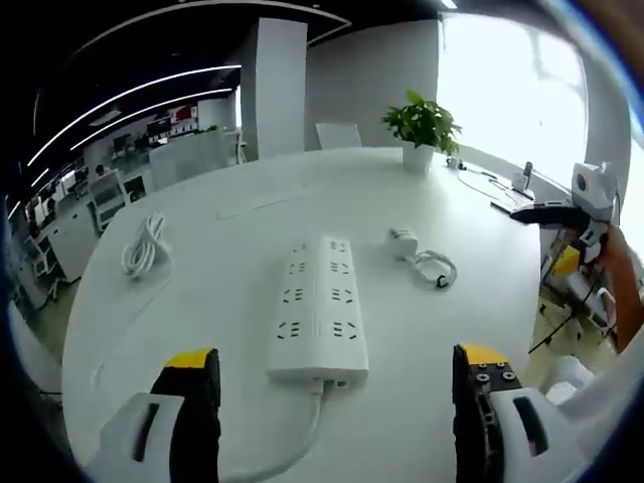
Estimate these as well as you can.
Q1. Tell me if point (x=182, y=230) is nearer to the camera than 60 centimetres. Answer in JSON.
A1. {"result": true}

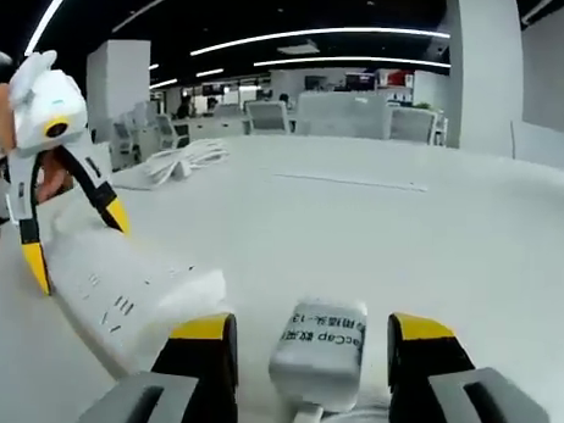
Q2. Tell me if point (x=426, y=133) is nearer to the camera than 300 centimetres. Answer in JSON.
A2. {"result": true}

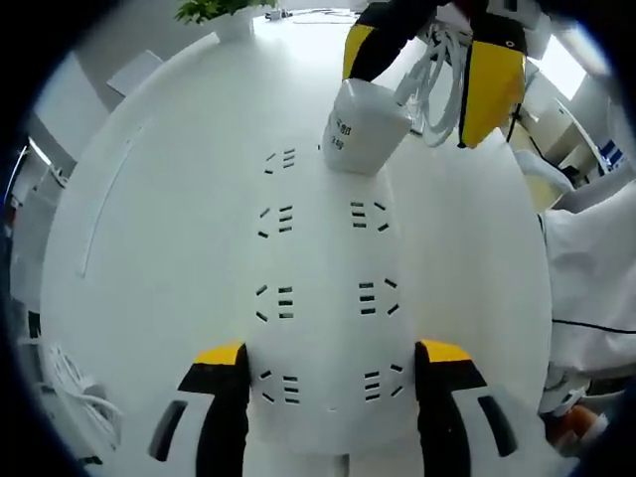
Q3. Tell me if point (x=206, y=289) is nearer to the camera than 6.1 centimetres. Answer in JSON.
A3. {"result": false}

